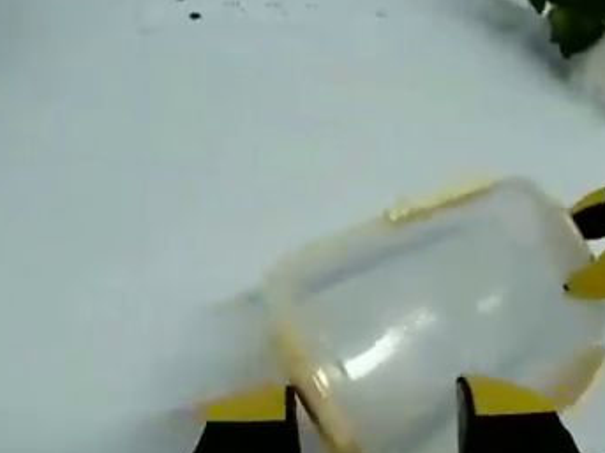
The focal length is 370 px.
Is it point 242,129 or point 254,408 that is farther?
point 242,129

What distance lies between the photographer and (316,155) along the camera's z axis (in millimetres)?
237

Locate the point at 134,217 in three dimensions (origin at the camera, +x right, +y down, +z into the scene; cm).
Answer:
(-9.1, -0.4, 18.8)

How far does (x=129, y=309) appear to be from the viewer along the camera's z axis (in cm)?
16.6

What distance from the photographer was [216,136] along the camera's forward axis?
225 millimetres

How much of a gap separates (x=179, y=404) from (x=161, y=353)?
0.081 feet

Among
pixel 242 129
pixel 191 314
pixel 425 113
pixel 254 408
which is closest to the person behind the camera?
pixel 254 408

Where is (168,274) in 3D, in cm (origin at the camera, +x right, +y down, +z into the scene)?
(-6.8, 2.4, 17.9)

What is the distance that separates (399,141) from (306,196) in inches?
3.67

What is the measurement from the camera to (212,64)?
25.3cm

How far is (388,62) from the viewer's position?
0.313 metres

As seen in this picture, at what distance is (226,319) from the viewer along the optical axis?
0.176m

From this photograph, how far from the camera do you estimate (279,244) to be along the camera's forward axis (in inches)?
7.95

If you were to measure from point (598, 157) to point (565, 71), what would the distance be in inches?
8.26

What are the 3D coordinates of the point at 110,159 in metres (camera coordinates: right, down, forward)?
(-0.116, -0.037, 0.199)

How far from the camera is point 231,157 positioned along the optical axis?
0.723 ft

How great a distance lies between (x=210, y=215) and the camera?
0.199 metres

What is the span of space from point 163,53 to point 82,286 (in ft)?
0.578

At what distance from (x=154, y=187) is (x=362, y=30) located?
0.255 meters

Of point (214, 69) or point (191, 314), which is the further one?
point (214, 69)

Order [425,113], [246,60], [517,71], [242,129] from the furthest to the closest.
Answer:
1. [517,71]
2. [425,113]
3. [246,60]
4. [242,129]

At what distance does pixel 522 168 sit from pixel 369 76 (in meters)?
0.163

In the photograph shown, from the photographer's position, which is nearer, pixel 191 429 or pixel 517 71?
pixel 191 429
